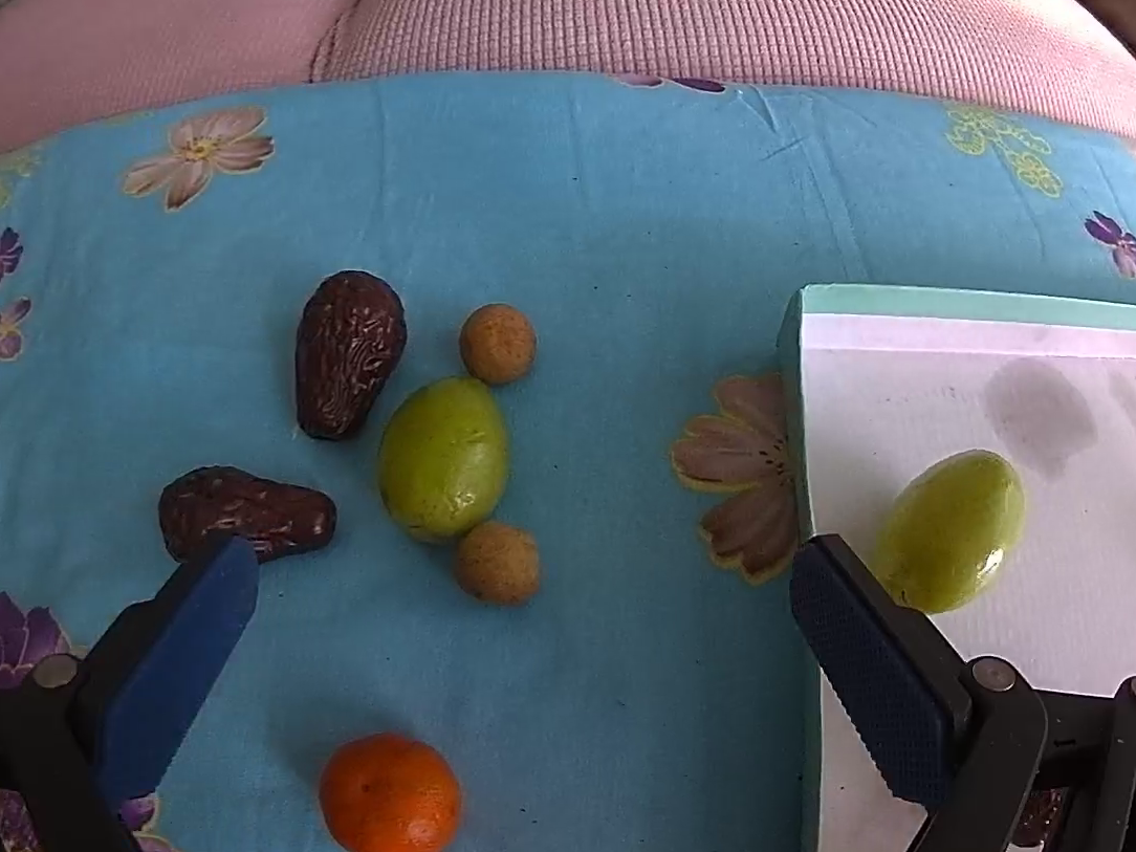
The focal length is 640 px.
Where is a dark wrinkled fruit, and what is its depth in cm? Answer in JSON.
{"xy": [246, 515], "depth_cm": 17.3}
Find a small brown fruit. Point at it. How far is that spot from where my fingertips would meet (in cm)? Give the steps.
Where the fingertips would meet: at (517, 513), depth ~ 13.1 cm
Small brown fruit: at (498, 562), depth ~ 16.2 cm
Forward = object depth - fingertip depth = 16.2 - 13.1 = 3.1 cm
Right of the fingertips ~ -0.5 cm
Down from the fingertips ~ 2.2 cm
Total distance = sqrt(forward**2 + right**2 + down**2) = sqrt(3.1**2 + (-0.5)**2 + 2.2**2) = 3.8 cm
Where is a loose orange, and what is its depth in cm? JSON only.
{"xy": [390, 800], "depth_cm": 12.1}
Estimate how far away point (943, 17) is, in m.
0.346
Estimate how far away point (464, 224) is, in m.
0.257
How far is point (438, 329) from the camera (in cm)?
23.0
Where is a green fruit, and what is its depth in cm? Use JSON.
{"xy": [445, 459], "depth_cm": 17.2}
